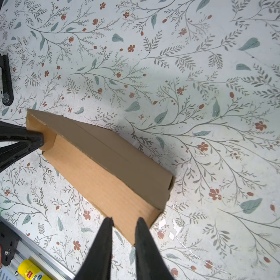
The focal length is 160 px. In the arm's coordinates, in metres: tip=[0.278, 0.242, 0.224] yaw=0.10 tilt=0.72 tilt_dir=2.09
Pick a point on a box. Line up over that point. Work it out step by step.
Box: at (101, 174)
Where the gripper would land: (142, 204)
Gap right in the image ≈ -0.044 m
Gap up in the image ≈ 0.025 m
Image right, in the arm's axes = (cos(yaw), sin(yaw)) = (cos(0.10), sin(0.10)) = (0.995, 0.100)
Image up, in the arm's axes = (-sin(yaw), cos(yaw)) = (-0.100, 0.995)
Move = gap right × image right + gap up × image up = -0.044 × (0.995, 0.100) + 0.025 × (-0.100, 0.995) = (-0.046, 0.020) m
Target = tip + move = (0.278, 0.242) + (-0.046, 0.020) = (0.232, 0.262) m
Length of the move = √((-0.046)² + 0.020²) = 0.050 m
Already lined up (within 0.02 m)? 0.050 ≥ 0.02, so no
